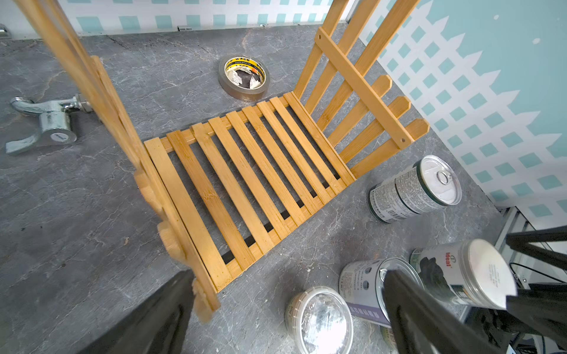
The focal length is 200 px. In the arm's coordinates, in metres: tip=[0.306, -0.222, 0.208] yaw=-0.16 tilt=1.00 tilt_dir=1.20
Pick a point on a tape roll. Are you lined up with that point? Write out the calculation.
Tape roll: at (243, 73)
Going straight down, the gripper lands at: (240, 285)
Error right in the picture ≈ -0.036 m
Error up in the picture ≈ 0.355 m
Picture right, in the arm's axes = (cos(yaw), sin(yaw)) = (cos(-0.16), sin(-0.16)) = (0.987, -0.159)
Picture up, in the arm's axes = (-sin(yaw), cos(yaw)) = (0.159, 0.987)
Move = error right * picture right + error up * picture up = -0.036 * (0.987, -0.159) + 0.355 * (0.159, 0.987) = (0.021, 0.356) m
Goal = tip + move = (0.306, -0.222) + (0.021, 0.356) = (0.327, 0.134) m
Length of the move = sqrt(0.021^2 + 0.356^2) = 0.357 m
Lined up (within 0.02 m)? 0.357 >= 0.02, so no
